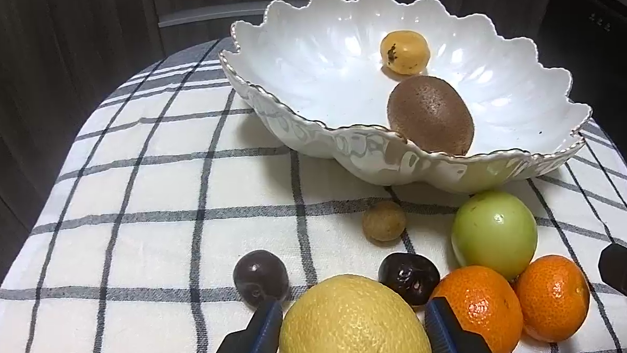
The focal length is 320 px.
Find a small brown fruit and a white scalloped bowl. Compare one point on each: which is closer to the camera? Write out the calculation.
Small brown fruit: at (383, 221), depth ~ 17.0 cm
White scalloped bowl: at (513, 157), depth ~ 13.2 cm
Comparison: 13.2 < 17.0
Closer: white scalloped bowl
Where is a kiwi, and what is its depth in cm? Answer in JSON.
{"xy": [430, 122], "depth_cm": 18.3}
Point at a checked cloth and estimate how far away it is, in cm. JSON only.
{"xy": [148, 233], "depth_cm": 16.6}
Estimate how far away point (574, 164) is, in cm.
25.0
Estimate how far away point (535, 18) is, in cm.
61.5
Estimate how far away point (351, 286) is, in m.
0.110
